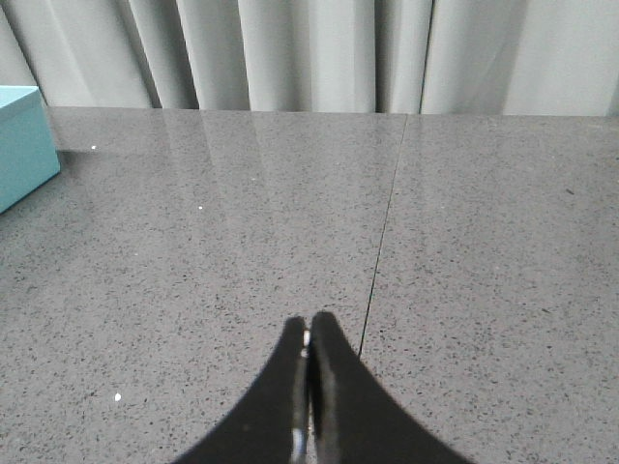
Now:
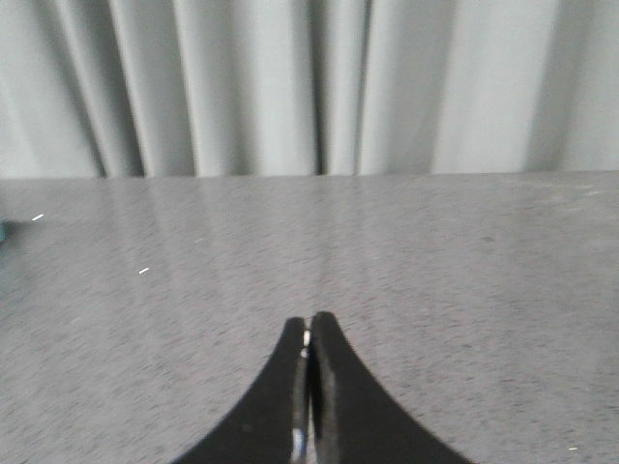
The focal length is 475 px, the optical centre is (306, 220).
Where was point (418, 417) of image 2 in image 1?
[490, 385]
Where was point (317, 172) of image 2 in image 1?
[376, 111]
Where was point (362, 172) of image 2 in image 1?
[426, 111]
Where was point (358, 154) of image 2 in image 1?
[423, 91]
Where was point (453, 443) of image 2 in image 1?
[529, 412]
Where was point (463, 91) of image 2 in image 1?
[551, 21]
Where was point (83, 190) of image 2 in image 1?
[136, 121]
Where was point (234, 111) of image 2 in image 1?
[291, 40]
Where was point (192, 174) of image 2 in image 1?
[245, 109]
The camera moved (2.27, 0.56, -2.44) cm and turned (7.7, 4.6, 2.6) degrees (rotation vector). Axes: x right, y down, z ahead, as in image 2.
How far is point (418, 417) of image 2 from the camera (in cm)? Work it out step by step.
Same point in image 1: (490, 385)
Lens distortion: small
With the camera's turn undone = (490, 385) rotated by (-7.7, -4.6, -2.6) degrees = (465, 446)
Parallax in x = 465 − 418 = 47 px
Pixels from centre = 465 − 306 = 159 px
Depth = (focal length × move right − pixels from centre × move ahead) ÷ parallax = (475 × 2.27 − 159 × (-2.44)) ÷ 47 = (1078.25 − (-387.96)) ÷ 47 = 1466.21 ÷ 47 = 31.2 cm
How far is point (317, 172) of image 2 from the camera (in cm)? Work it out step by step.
Same point in image 1: (376, 111)
Lens distortion: small
With the camera's turn undone = (376, 111) rotated by (-7.7, -4.6, -2.6) degrees = (333, 175)
Parallax in x = 333 − 317 = 16 px
Pixels from centre = 333 − 306 = 27 px
Depth = (focal length × move right − pixels from centre × move ahead) ÷ parallax = (475 × 2.27 − 27 × (-2.44)) ÷ 16 = (1078.25 − (-65.88)) ÷ 16 = 1144.13 ÷ 16 = 71.5 cm
